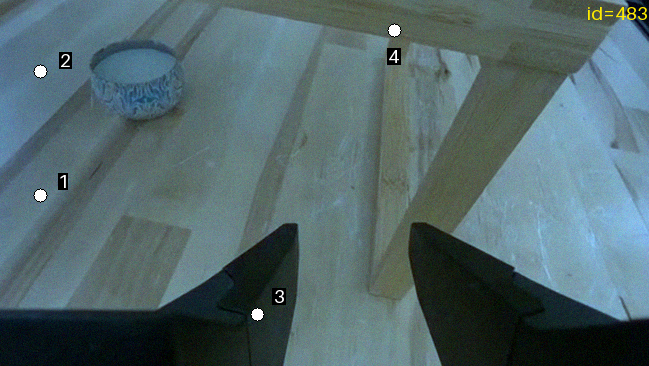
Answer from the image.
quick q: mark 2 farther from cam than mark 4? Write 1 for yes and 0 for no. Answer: 1
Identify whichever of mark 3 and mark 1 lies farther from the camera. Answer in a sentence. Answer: Of mark 3 and mark 1, the more distant from the viewpoint is mark 1.
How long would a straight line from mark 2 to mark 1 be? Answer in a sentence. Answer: The actual distance between mark 2 and mark 1 is close to 5.4 in.
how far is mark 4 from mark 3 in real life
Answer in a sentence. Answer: Going straight from mark 3 to mark 4 covers 3.0 in.
